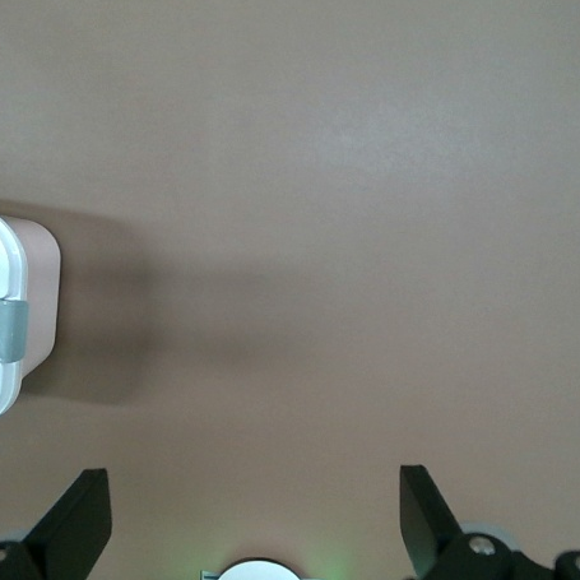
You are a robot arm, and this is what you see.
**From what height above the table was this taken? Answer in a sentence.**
The lens's height over the table is 62.9 centimetres.

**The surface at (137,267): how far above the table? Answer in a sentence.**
The surface at (137,267) is 0.0 centimetres above the table.

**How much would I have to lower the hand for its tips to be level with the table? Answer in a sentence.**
To bring its tips level with the table, the hand must descend 48.1 centimetres.

